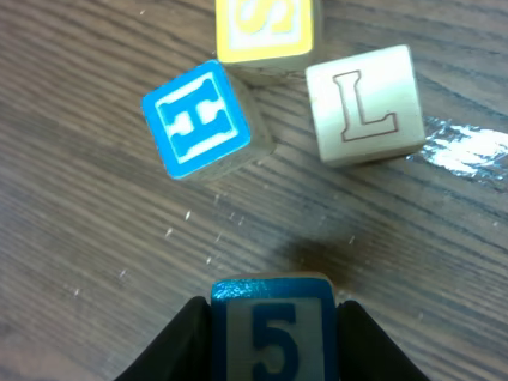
> Leave the rightmost of the two items and take the other. Which one gets taken, the white cube at pixel (362, 86) or the blue-faced cube at pixel (273, 310)?
The blue-faced cube.
> If the yellow cube at pixel (268, 4) and the white cube at pixel (362, 86) traded places, would the yellow cube at pixel (268, 4) end up to the left or right of the white cube at pixel (362, 86)?
Right.
